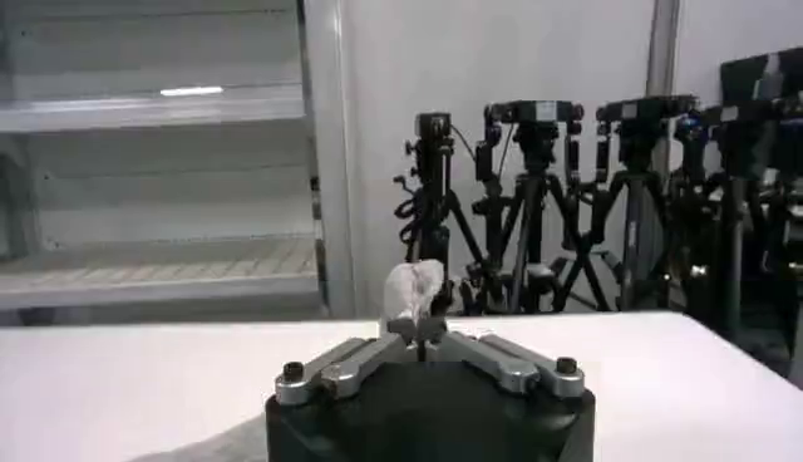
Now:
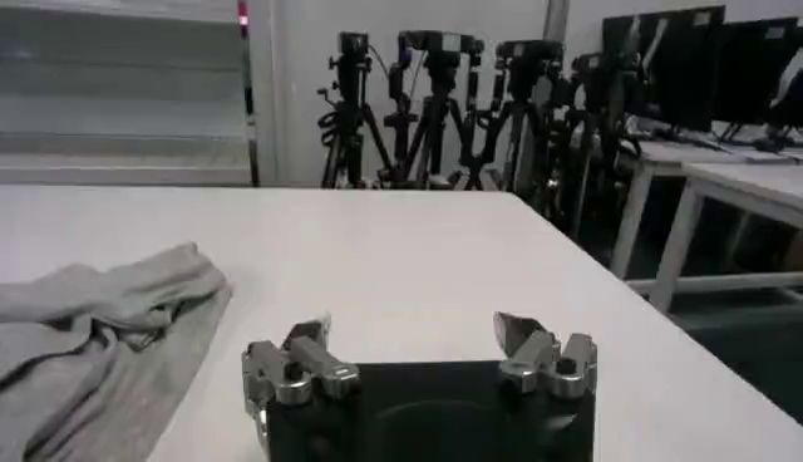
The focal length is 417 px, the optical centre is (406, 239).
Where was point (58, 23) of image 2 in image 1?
[143, 136]
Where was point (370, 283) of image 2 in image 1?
out of view
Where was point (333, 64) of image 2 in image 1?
[410, 149]
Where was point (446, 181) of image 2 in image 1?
[547, 270]
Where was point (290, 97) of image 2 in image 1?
[364, 185]
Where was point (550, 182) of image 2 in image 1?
[694, 269]
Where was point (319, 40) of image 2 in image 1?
[393, 124]
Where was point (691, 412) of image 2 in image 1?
out of view
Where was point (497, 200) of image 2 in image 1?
[668, 332]
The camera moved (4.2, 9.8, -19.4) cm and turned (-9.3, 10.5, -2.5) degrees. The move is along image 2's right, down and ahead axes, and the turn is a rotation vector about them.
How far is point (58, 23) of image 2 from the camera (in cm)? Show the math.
In image 1: (143, 136)
Lens distortion: small
With the camera's turn undone = (143, 136) rotated by (9.3, -10.5, 2.5) degrees = (5, 21)
Parallax in x = 5 - 58 = -53 px
Pixels from centre = 5 - 406 = -401 px
Depth = (focal length * move right - pixels from centre * move ahead) / parallax = (417 * 4.2 - (-401) * (-19.4)) / (-53) = (1751.4 - 7779.4) / (-53) = -6028 / (-53) = 113.7 cm
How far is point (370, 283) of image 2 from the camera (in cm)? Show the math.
In image 1: out of view, so can't triangulate
Depth ~ 41.8 cm
